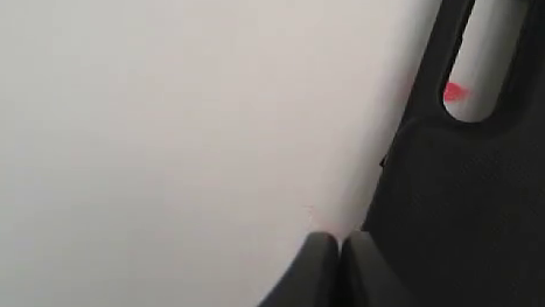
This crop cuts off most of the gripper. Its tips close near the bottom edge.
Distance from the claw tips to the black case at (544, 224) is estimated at 13.4 cm.
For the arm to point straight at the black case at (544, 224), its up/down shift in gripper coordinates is 3.5 cm down.
